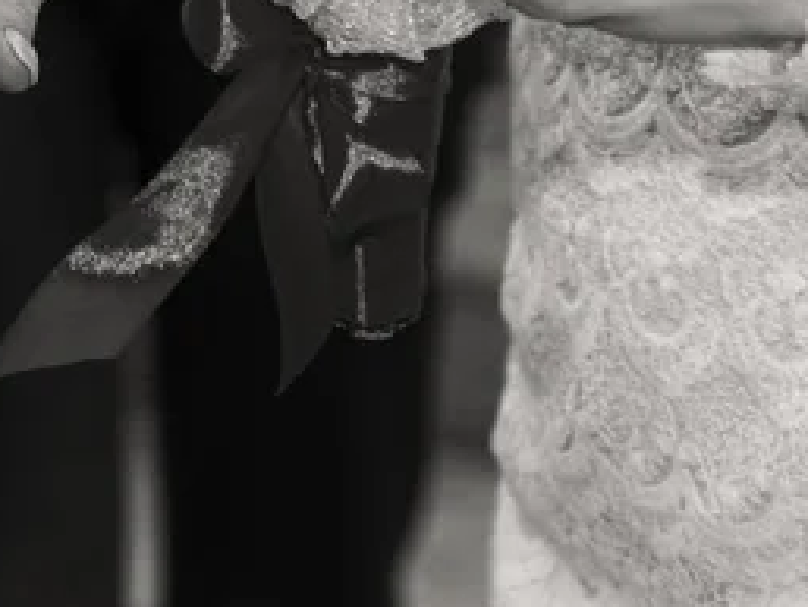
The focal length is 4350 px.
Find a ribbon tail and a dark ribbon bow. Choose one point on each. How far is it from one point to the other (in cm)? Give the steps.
Ribbon tail: at (149, 237), depth ≈ 155.0 cm
Dark ribbon bow: at (300, 174), depth ≈ 156.8 cm
Offset across the image ≈ 5.8 cm
Depth offset = 156.8 - 155.0 = 1.8 cm
Distance = sqrt(offset across the image^2 + depth offset^2) = sqrt(5.8^2 + 1.8^2) = 6.1 cm
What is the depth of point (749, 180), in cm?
151.8
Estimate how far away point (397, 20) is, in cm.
149.7
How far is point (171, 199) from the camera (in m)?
1.550
